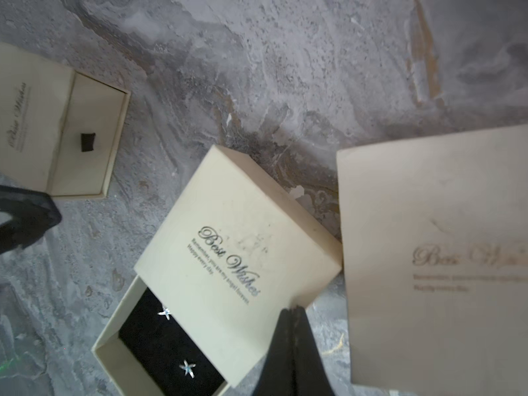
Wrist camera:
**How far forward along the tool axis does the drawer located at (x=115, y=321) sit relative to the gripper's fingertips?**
40mm forward.

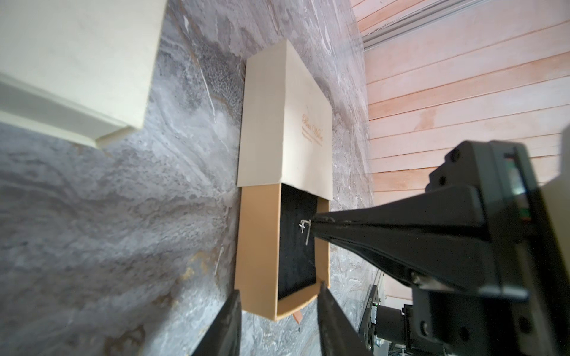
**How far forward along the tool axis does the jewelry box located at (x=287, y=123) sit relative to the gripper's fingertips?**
58mm forward.

